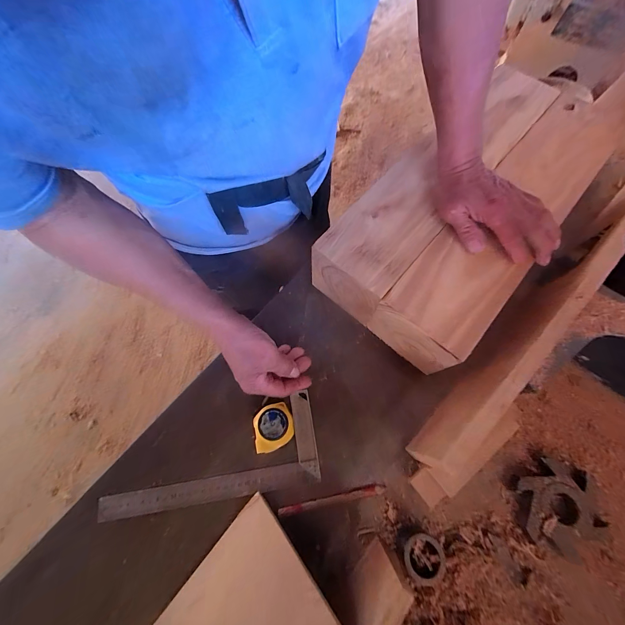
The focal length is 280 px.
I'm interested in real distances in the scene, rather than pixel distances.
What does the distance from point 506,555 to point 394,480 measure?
15.0cm

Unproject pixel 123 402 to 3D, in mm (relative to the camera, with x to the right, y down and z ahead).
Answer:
(-767, 364, 1152)

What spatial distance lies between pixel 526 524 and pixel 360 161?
166.1 centimetres

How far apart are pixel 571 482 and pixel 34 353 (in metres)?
1.744

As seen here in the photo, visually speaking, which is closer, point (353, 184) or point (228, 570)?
point (228, 570)

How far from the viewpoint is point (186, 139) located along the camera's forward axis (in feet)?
0.733

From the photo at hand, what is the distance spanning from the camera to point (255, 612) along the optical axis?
29.7 cm

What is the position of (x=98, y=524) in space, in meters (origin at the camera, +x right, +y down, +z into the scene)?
(-0.277, 0.275, 0.368)

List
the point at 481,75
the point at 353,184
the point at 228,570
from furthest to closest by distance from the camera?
1. the point at 353,184
2. the point at 228,570
3. the point at 481,75

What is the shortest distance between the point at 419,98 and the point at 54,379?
247.9 cm

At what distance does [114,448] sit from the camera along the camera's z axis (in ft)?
3.663

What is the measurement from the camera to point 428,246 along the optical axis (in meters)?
0.381

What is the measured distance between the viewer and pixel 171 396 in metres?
1.157

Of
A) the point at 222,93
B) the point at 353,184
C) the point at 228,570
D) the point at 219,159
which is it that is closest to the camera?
the point at 222,93

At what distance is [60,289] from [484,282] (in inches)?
69.09

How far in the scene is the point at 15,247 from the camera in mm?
1397

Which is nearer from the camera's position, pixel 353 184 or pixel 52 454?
pixel 52 454

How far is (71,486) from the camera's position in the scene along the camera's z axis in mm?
1026

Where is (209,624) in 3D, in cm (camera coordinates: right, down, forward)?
(-11.2, 33.8, 30.7)

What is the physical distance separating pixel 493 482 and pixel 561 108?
61.0 centimetres

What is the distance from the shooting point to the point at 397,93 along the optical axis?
1.846m

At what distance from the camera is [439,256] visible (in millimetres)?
376

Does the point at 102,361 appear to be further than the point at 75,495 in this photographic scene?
Yes
